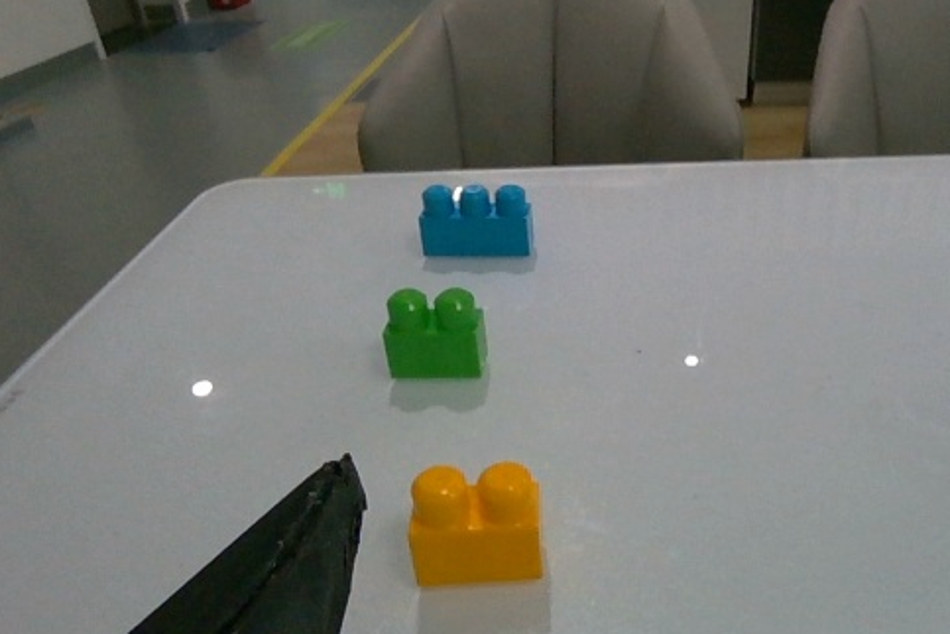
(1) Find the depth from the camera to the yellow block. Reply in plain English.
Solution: The camera sees the yellow block at a depth of 0.374 meters.
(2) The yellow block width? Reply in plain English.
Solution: The yellow block is approximately 0.062 meters in width.
